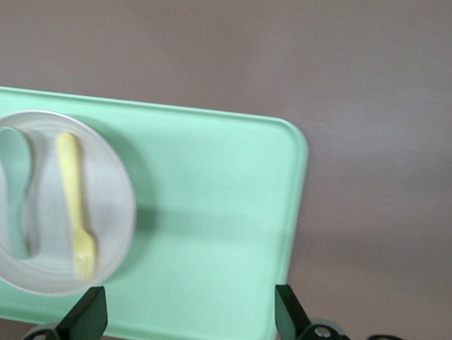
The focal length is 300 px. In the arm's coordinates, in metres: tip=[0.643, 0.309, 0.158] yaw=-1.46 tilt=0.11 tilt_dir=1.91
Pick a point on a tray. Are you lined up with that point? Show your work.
Tray: at (209, 229)
Spot straight below the gripper: (213, 220)
Gap right in the picture ≈ -0.004 m
Gap up in the picture ≈ -0.012 m
Picture right, in the arm's axes = (cos(yaw), sin(yaw)) = (cos(-1.46), sin(-1.46)) = (0.111, -0.994)
Picture up, in the arm's axes = (-sin(yaw), cos(yaw)) = (0.994, 0.111)
Move = gap right × picture right + gap up × picture up = -0.004 × (0.111, -0.994) + (-0.012) × (0.994, 0.111) = (-0.012, 0.003) m
Target = tip + move = (0.643, 0.309) + (-0.012, 0.003) = (0.631, 0.312) m
Length of the move = √((-0.012)² + 0.003²) = 0.012 m
Lined up (within 0.02 m)? 0.012 < 0.02, so yes
